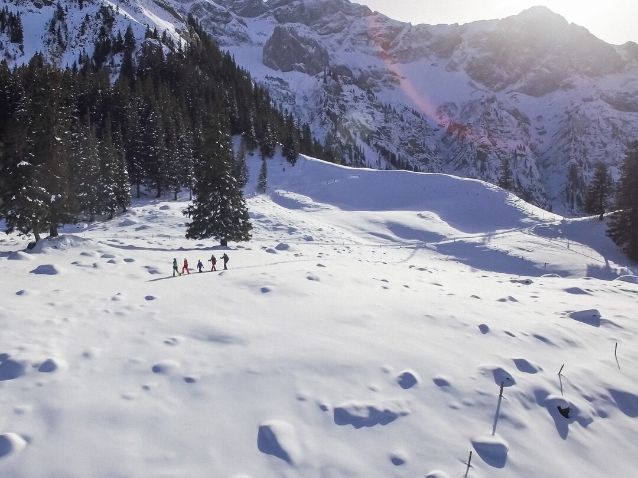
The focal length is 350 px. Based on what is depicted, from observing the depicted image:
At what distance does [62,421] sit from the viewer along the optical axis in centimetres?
571

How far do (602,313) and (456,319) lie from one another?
7564 mm

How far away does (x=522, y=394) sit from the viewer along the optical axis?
7.88 m

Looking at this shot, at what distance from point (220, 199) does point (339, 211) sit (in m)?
28.8

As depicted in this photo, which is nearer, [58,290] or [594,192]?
[58,290]

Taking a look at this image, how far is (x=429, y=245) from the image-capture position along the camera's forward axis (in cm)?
4112

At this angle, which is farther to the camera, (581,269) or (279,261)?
(581,269)

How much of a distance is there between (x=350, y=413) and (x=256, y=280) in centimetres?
936

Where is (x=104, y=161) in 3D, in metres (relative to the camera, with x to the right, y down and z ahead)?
(-26.10, -9.39, 43.25)

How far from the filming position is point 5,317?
9469mm

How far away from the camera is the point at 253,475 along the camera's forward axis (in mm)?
5125

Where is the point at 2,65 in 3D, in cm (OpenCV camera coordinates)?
(-5329, -2931, 5978)

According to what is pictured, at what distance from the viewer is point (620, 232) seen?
40.1 meters

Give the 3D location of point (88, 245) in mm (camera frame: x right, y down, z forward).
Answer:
(-13889, 374, 21422)

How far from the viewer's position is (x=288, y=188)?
6744 centimetres

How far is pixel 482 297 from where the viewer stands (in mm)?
16656

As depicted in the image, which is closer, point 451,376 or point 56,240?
point 451,376

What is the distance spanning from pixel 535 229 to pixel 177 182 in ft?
169

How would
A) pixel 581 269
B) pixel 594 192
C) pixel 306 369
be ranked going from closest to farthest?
pixel 306 369, pixel 581 269, pixel 594 192

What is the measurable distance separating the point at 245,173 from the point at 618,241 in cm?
5649

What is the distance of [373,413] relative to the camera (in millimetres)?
6680

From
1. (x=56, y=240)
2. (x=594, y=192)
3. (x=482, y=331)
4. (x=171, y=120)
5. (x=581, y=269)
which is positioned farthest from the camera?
(x=171, y=120)

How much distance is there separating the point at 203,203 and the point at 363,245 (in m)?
17.1
